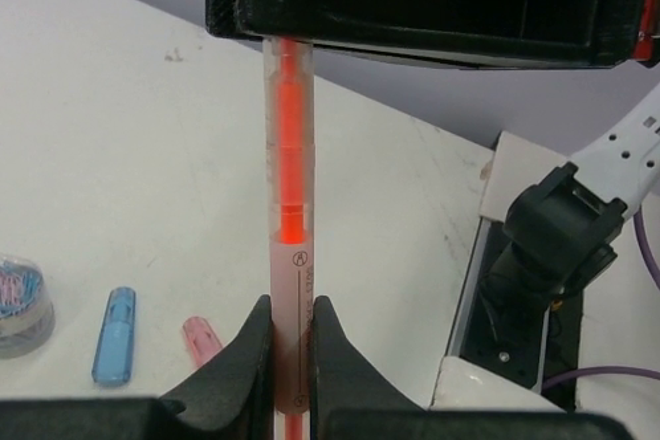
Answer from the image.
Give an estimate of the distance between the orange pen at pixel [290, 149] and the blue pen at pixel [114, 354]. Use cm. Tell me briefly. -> Around 33.0 centimetres.
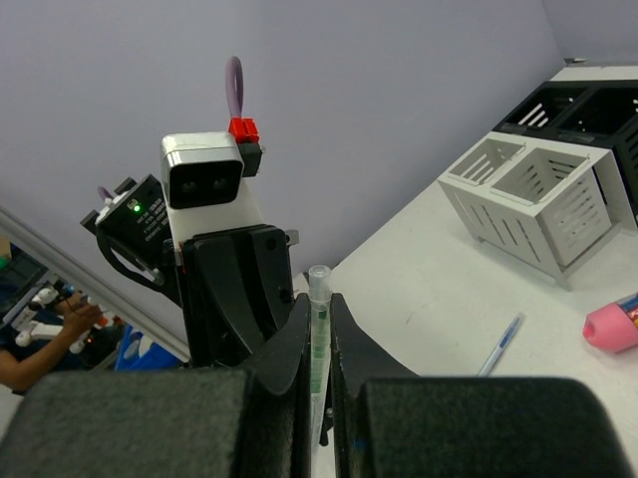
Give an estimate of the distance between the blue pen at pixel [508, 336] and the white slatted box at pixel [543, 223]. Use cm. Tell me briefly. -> Around 14.6 centimetres.
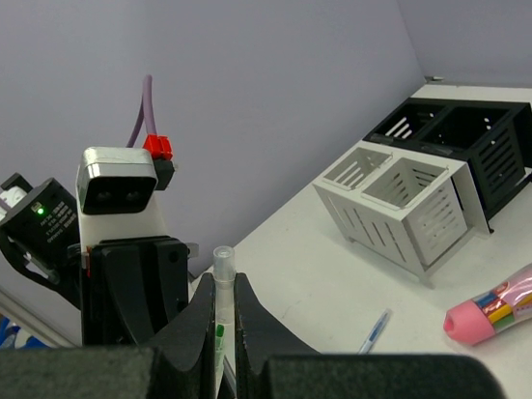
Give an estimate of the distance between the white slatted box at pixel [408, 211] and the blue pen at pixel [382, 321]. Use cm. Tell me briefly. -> Around 15.8 centimetres.
